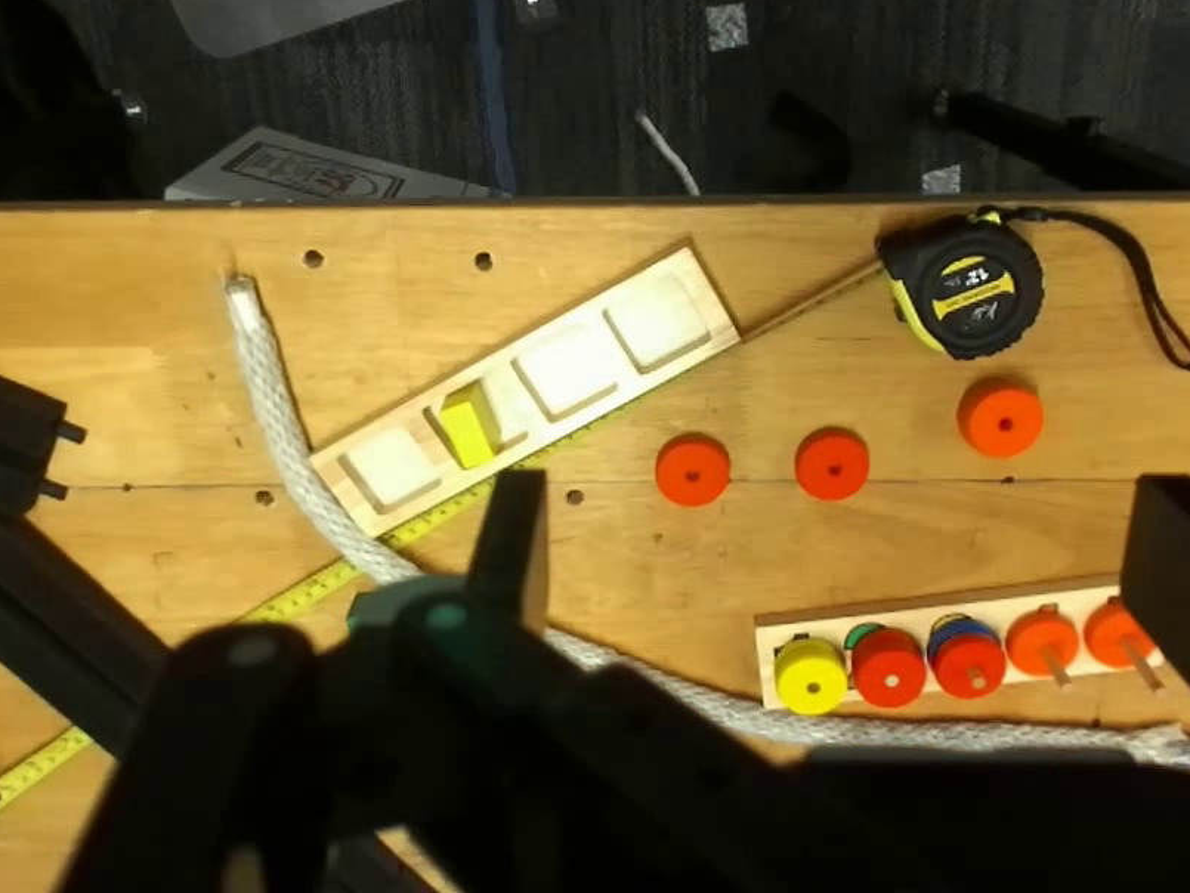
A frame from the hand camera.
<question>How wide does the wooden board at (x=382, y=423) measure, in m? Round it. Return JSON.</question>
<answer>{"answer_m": 0.05}</answer>
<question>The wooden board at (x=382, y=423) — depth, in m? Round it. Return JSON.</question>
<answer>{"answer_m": 0.53}</answer>
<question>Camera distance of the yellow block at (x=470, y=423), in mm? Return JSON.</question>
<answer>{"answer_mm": 527}</answer>
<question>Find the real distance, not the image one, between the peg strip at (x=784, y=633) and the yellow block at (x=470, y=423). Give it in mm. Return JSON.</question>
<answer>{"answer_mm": 201}</answer>
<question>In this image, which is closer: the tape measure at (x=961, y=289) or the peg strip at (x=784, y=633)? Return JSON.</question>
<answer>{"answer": "tape measure"}</answer>
